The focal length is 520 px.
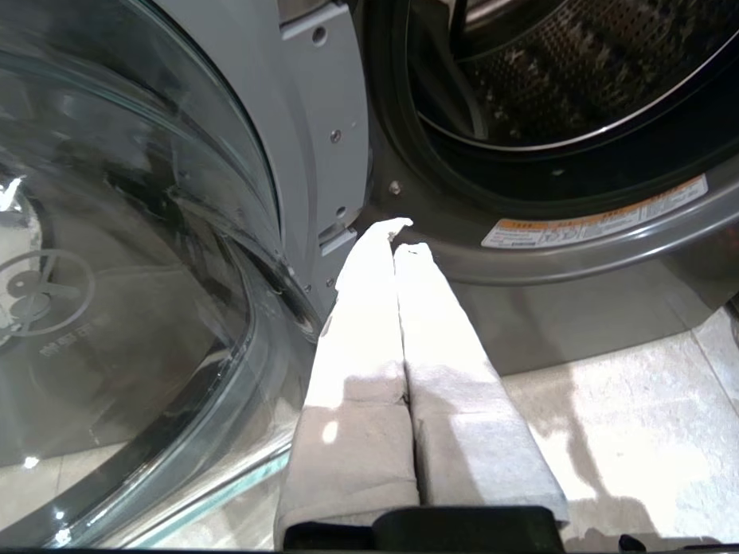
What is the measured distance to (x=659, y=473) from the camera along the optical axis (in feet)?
2.38

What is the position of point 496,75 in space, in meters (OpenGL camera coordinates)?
(0.197, 0.315, -0.820)

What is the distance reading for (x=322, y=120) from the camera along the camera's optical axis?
0.28m

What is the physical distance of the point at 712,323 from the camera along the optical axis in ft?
2.78

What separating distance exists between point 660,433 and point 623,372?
0.10 m

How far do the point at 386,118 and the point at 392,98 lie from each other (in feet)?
0.06

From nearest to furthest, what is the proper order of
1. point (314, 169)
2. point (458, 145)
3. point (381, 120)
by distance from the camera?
point (314, 169) → point (381, 120) → point (458, 145)

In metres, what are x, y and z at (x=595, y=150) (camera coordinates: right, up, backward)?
(0.240, 0.135, -0.564)

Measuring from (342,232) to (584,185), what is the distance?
12.03 inches

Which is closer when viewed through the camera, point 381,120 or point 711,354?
point 381,120

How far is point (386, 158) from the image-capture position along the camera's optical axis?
429mm

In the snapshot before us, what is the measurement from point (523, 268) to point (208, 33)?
43.2 centimetres

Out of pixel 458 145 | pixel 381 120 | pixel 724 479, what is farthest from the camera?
pixel 724 479

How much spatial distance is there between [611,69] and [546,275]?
333 millimetres

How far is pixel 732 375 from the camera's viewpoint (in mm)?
803

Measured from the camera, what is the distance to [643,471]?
28.65 inches

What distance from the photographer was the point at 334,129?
0.943 feet

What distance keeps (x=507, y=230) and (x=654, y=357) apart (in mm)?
444

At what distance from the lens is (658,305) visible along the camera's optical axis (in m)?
0.70

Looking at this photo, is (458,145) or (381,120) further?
(458,145)

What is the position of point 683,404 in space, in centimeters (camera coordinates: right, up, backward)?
(46.2, -18.8, -77.9)

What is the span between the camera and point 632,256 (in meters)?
0.57

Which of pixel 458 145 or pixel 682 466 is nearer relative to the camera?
pixel 458 145
